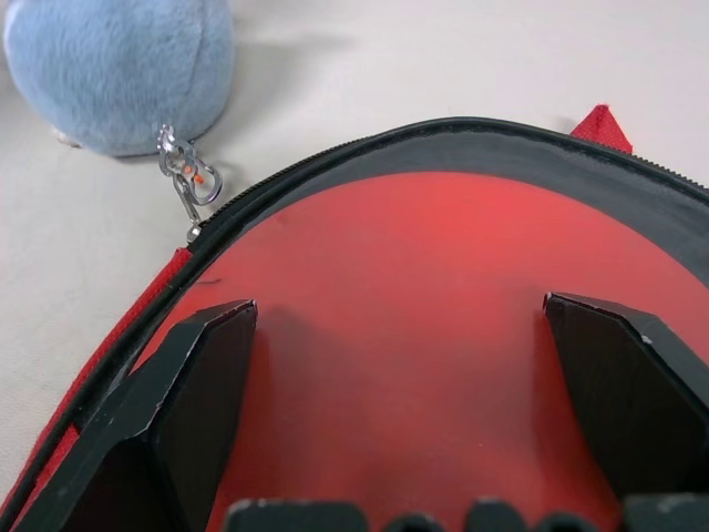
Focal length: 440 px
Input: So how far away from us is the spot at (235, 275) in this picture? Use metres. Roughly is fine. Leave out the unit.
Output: 0.11
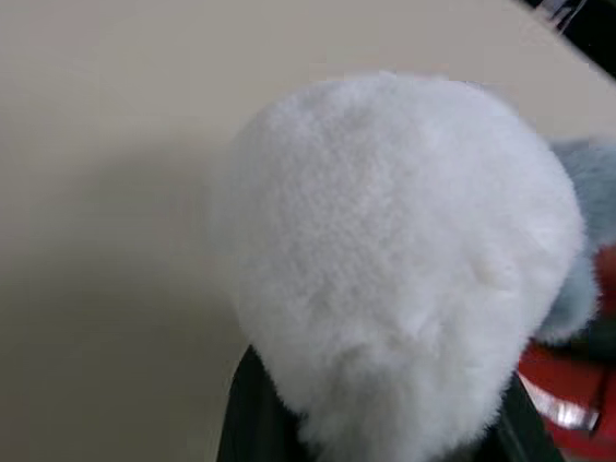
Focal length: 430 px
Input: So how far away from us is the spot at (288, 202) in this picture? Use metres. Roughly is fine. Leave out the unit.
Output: 0.06
